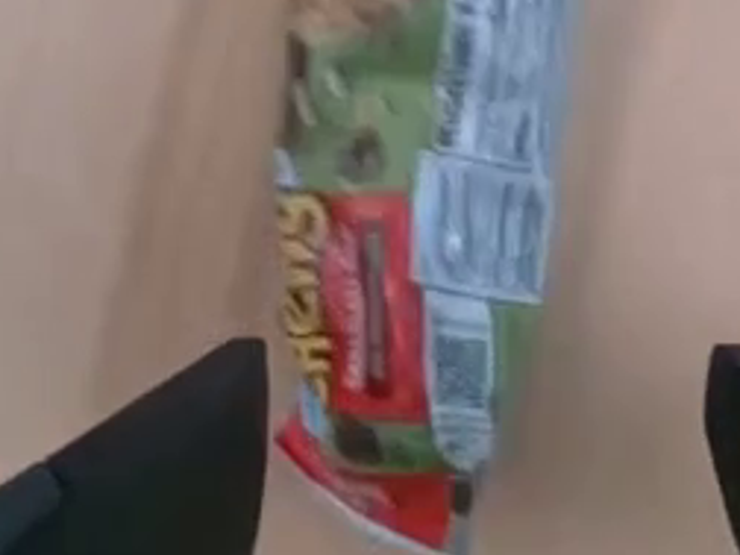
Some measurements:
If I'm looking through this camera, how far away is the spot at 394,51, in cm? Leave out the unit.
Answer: 13
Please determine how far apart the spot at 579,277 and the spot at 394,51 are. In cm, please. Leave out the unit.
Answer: 4
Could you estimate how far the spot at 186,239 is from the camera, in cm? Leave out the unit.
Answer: 15
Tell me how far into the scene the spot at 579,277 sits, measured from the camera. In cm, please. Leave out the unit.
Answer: 15
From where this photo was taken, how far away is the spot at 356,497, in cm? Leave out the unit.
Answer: 14
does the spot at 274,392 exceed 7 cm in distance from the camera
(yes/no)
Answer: Yes.
